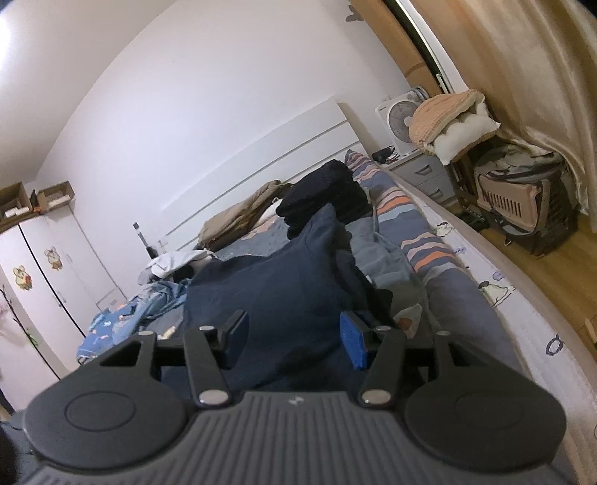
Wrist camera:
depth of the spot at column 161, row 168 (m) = 2.02
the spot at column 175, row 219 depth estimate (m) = 2.19
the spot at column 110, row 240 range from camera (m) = 2.39
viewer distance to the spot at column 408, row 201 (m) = 0.67
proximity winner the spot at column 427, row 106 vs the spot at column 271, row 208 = spot at column 427, row 106
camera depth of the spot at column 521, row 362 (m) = 0.18
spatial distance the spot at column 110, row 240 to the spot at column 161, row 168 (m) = 1.04
